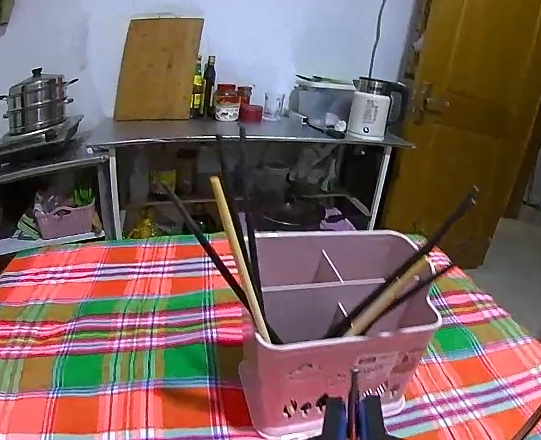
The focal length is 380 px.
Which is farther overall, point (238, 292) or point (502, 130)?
point (502, 130)

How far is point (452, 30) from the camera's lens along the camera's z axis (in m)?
1.33

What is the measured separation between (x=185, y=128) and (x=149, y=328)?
1.06m

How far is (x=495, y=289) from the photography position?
1.84 metres

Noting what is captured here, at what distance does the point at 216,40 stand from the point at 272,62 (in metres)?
0.27

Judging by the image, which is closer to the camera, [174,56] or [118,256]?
[118,256]

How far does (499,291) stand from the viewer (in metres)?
1.83

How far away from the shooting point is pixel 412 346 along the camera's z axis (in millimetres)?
263

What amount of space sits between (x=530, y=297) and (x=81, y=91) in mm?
2566

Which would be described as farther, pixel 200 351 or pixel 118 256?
pixel 118 256

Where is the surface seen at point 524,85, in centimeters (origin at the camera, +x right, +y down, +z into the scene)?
(122.3, -78.1, 153.9)

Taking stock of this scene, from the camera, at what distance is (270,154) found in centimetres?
168.4

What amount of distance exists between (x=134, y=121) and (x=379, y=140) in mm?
971

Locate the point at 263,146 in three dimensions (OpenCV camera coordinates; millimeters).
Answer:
(-39, -328, 1663)

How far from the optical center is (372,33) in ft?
5.35

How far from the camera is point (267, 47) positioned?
5.117ft

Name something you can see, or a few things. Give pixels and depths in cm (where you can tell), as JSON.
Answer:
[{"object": "cutting board", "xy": [160, 68], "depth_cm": 143.4}, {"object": "plaid tablecloth", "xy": [80, 379], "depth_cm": 31.3}, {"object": "kettle", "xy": [370, 108], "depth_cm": 132.2}, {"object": "steamer pot", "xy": [37, 101]}, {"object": "open wooden door", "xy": [478, 92], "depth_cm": 149.6}, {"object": "pink divided utensil holder", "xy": [337, 354], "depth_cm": 24.6}]

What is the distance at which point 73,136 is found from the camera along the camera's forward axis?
135.9cm
